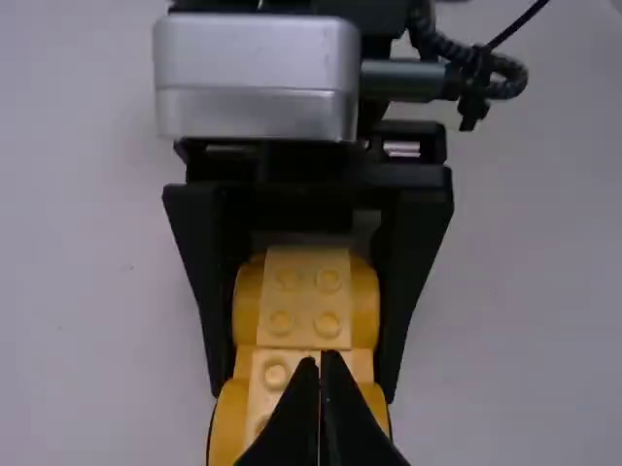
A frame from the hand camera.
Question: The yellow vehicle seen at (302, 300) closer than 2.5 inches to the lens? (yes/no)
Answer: No.

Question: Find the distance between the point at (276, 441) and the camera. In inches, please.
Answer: 2.2 inches.

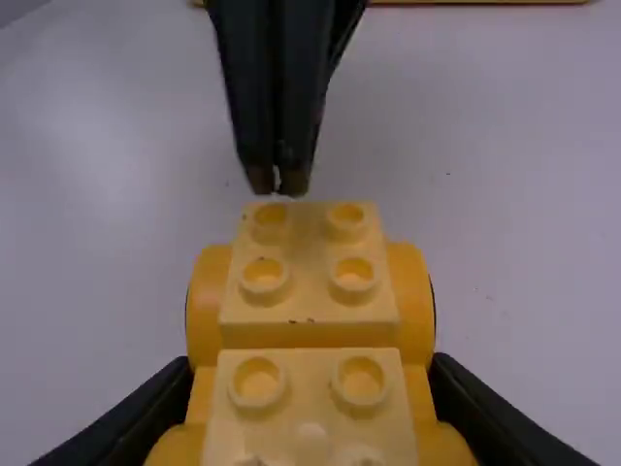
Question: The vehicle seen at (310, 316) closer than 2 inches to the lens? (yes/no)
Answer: No.

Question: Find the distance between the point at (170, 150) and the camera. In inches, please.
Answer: 7.3 inches.

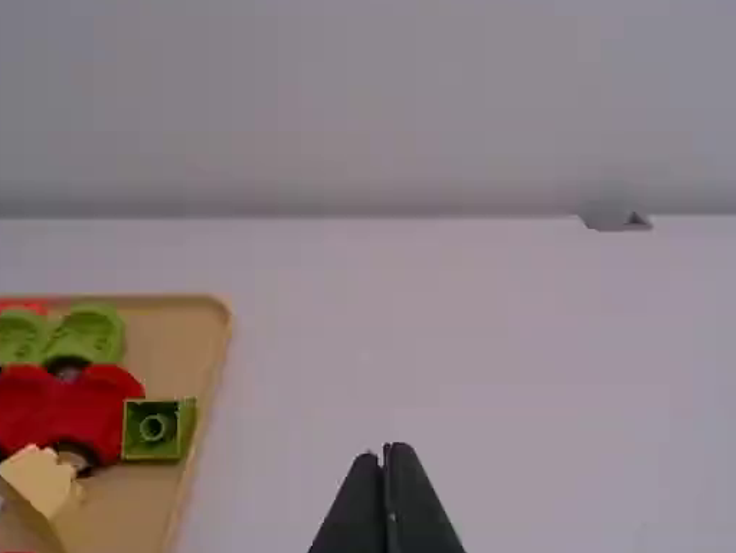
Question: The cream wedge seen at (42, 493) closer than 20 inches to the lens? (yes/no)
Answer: Yes.

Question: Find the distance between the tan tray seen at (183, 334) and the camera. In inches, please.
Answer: 16.1 inches.

